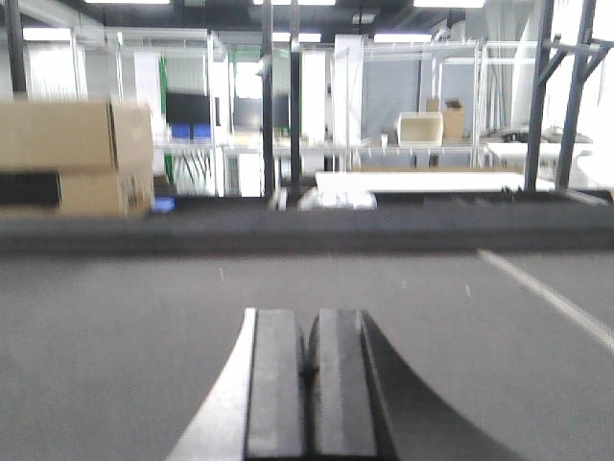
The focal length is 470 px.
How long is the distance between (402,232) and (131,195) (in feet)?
1.876

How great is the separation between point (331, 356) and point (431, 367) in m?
0.447

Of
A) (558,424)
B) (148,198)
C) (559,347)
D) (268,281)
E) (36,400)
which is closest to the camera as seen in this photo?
(558,424)

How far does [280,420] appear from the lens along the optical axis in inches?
2.92

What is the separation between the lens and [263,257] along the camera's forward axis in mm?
888

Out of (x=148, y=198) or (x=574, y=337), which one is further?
(x=148, y=198)

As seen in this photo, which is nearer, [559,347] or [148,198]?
[559,347]

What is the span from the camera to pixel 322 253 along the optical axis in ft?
2.986

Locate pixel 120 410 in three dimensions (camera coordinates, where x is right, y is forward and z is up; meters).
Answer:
(-0.167, 0.436, -0.177)

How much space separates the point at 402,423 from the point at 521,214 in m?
0.911

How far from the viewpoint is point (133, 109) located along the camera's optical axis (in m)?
0.994

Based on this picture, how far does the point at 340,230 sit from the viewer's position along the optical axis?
903 millimetres

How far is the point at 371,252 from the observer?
912 millimetres

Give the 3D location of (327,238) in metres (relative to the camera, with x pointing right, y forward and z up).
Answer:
(0.046, 0.907, -0.042)

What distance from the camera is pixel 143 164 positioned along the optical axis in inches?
42.52

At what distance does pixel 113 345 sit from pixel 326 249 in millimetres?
451

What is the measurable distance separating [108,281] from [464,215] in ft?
2.136

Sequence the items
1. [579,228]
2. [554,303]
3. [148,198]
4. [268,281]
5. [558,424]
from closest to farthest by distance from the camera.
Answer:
[558,424]
[554,303]
[268,281]
[579,228]
[148,198]

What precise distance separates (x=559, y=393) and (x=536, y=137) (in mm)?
1725

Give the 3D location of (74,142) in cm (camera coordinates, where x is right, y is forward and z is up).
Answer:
(-43.4, 90.1, 14.1)

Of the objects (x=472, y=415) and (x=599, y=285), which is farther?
(x=599, y=285)

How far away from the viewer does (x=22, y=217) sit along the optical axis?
0.902 m

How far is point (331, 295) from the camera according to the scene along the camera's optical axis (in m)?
0.705
